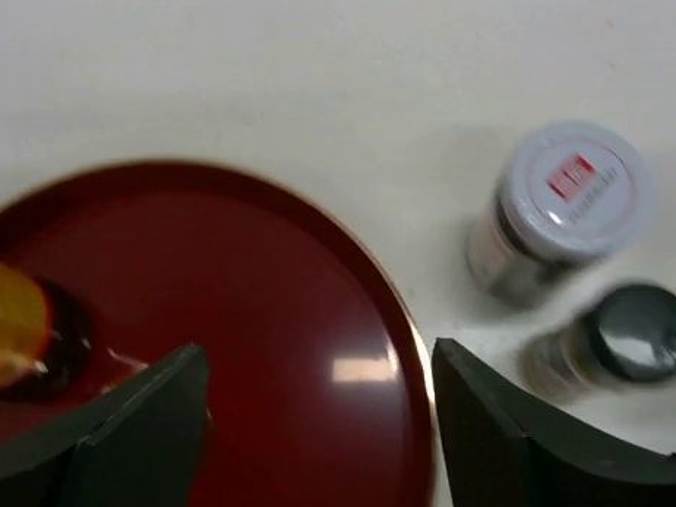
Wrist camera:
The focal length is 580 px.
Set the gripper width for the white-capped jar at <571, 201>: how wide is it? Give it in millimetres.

56

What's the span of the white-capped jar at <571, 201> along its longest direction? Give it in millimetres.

100

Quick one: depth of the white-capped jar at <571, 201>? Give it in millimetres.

239

